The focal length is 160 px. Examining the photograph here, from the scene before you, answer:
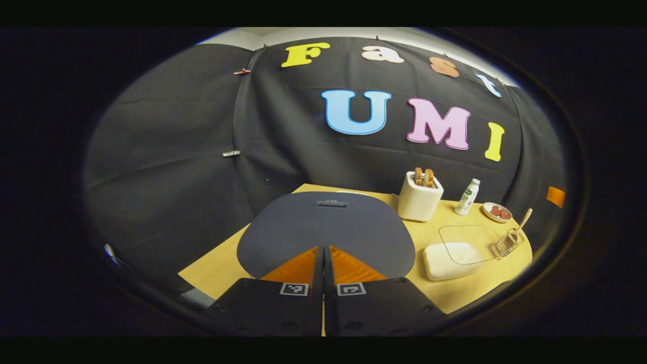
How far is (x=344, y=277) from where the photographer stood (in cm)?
9.2

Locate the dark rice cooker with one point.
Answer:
(328, 230)

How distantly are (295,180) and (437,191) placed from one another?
0.737 metres

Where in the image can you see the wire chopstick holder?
(507, 243)

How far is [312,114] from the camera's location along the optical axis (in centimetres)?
78.1

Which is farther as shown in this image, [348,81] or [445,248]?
[348,81]

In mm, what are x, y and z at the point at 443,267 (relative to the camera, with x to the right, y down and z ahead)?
(312, 248, 280)

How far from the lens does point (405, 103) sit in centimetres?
62.2

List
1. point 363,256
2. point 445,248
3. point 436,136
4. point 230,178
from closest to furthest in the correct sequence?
point 363,256, point 445,248, point 436,136, point 230,178

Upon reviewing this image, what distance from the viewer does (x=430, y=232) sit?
446 millimetres

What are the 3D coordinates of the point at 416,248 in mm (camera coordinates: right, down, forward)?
(275, 216, 385)

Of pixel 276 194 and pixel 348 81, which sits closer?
pixel 348 81

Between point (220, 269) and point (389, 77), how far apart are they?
1066mm

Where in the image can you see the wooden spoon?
(521,224)

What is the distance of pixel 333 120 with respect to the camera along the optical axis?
76.2 centimetres

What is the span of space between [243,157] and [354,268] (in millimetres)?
1035

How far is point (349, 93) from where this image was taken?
68.2 cm

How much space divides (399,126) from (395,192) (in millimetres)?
392

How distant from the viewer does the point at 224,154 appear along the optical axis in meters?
0.850

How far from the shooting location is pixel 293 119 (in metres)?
0.794
